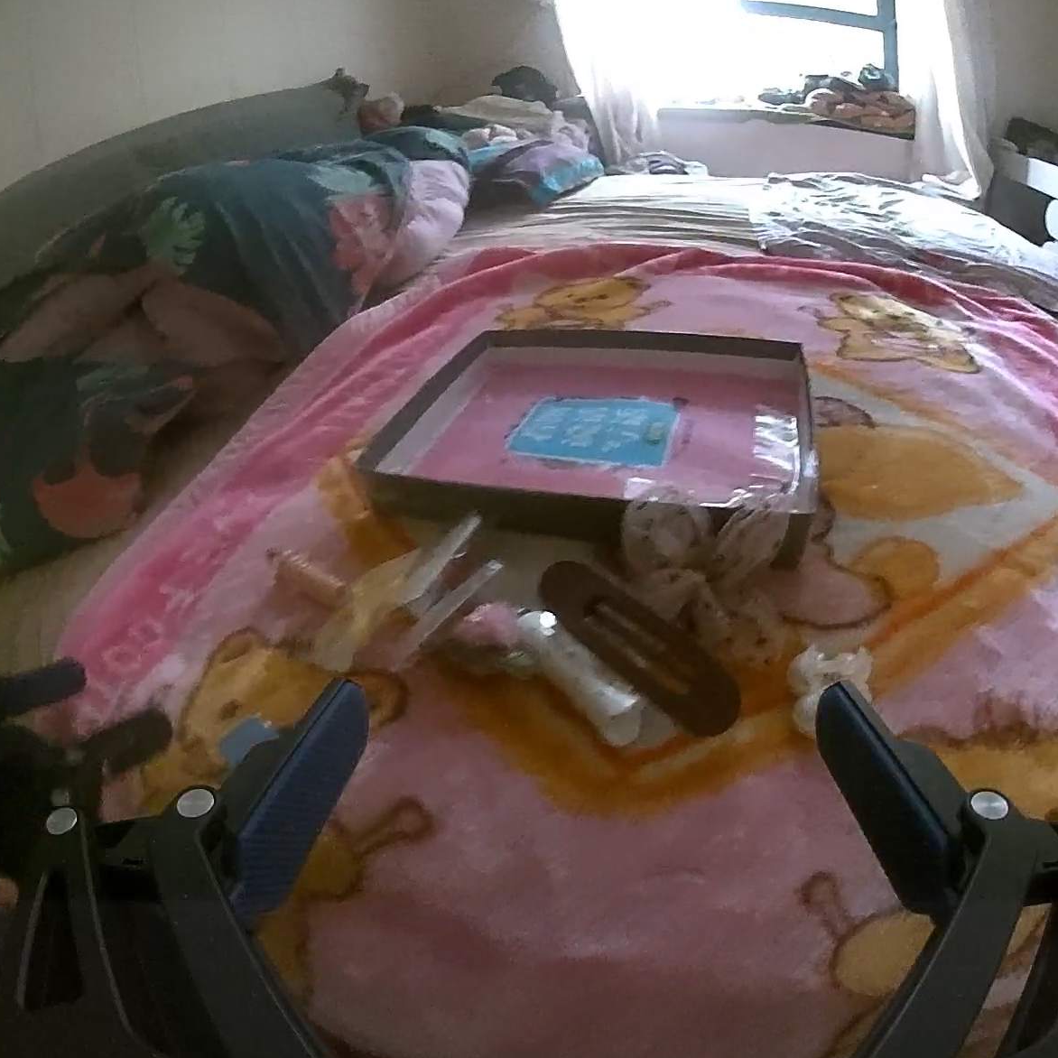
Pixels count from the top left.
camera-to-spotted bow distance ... 27.8cm.
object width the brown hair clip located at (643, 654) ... 3.2cm.
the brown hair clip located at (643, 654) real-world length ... 11.0cm.
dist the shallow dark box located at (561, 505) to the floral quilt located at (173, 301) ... 60.0cm.
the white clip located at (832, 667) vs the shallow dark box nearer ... The white clip.
